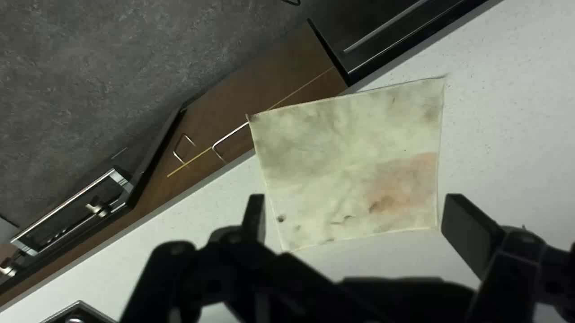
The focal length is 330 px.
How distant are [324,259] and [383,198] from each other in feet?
0.608

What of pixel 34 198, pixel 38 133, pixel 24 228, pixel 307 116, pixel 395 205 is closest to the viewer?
pixel 307 116

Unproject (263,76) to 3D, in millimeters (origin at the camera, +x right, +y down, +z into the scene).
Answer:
(-74, -245, 948)

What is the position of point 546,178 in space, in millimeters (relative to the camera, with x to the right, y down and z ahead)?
(453, 30, 582)

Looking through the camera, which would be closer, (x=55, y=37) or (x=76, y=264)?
(x=76, y=264)

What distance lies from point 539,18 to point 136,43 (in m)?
1.282

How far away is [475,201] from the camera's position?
602 mm

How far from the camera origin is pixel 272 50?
1.168 meters

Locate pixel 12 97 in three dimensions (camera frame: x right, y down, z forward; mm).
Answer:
(-1142, -269, 1365)

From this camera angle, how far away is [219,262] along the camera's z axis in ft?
0.367

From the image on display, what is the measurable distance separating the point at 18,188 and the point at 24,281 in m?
1.066

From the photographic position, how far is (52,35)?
4.107 ft

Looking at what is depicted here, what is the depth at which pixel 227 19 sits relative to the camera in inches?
49.41

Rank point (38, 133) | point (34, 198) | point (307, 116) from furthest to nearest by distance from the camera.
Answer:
1. point (34, 198)
2. point (38, 133)
3. point (307, 116)

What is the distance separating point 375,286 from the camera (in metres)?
0.096

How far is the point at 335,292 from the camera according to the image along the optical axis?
0.082 metres

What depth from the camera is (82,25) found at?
124.1cm

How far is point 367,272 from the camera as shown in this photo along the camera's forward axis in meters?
0.701

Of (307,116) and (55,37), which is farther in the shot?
(55,37)

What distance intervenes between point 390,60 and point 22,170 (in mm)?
1764

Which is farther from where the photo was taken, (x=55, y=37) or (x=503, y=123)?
(x=55, y=37)

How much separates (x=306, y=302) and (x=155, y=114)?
150.1cm

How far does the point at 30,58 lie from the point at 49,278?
1.022 meters
